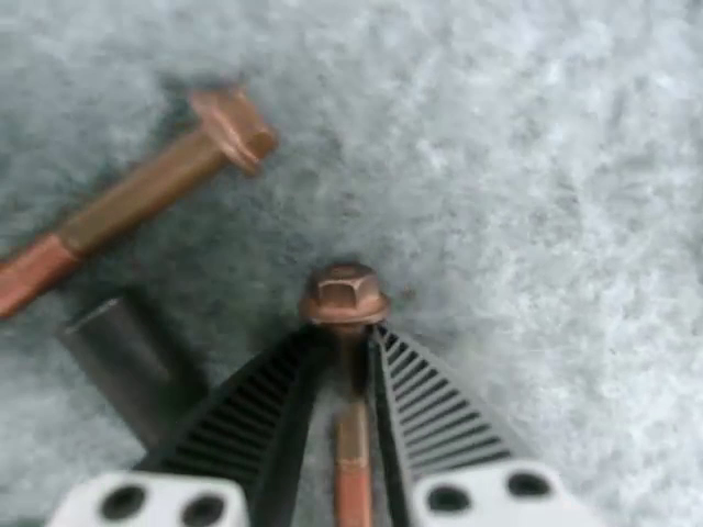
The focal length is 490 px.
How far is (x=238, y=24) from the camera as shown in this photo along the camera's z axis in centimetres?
11.3

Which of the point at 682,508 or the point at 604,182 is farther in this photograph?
the point at 682,508

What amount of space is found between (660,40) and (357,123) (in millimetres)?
79

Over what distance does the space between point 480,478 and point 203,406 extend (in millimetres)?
53

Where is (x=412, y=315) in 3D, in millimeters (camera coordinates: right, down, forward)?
(16, 14, 131)

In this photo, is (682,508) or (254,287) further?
(682,508)

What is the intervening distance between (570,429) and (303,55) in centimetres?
12.3

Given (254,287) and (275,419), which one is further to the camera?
(254,287)

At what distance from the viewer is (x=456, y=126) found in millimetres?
122

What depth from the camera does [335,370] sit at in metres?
0.121

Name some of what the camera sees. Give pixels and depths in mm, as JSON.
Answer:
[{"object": "loose black sleeve", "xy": [123, 369], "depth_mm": 114}, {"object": "copper bolt", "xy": [344, 295], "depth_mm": 112}]

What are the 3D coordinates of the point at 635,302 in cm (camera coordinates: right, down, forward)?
(7.8, 1.1, 13.7)

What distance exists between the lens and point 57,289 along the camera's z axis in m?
0.119

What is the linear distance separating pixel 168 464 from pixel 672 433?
0.140 metres

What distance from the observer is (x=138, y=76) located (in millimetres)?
112

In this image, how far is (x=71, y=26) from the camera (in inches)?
4.30

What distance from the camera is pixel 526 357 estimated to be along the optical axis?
0.136 metres

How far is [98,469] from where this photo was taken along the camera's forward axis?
0.418 feet
